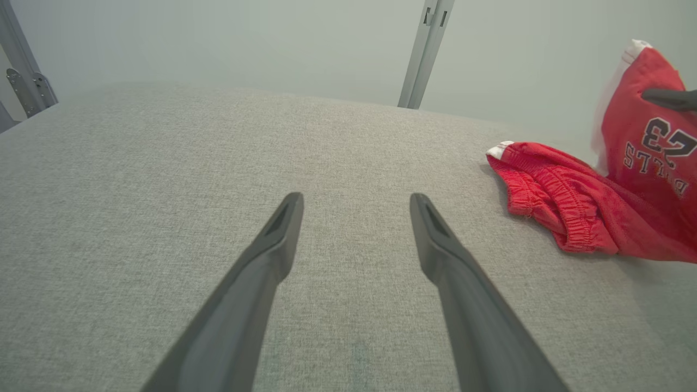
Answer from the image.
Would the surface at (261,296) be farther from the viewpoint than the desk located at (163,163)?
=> no
